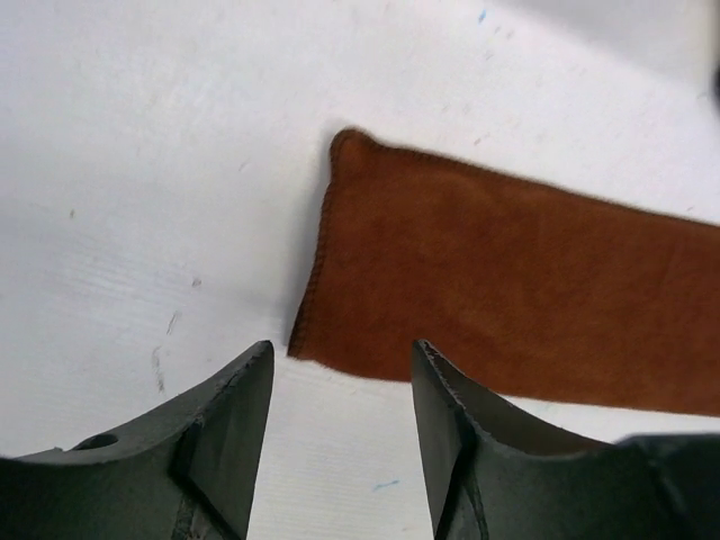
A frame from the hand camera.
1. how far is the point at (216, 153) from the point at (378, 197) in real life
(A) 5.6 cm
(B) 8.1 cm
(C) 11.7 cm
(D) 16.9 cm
(B)
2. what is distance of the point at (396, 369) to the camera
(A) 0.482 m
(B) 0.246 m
(B)
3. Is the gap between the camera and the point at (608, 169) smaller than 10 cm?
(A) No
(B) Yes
(A)
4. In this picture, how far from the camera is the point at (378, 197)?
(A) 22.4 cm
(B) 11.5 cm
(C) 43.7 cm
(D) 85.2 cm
(A)
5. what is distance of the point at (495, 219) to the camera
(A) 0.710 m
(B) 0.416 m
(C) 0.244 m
(C)
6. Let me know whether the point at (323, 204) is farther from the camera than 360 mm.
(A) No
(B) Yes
(A)
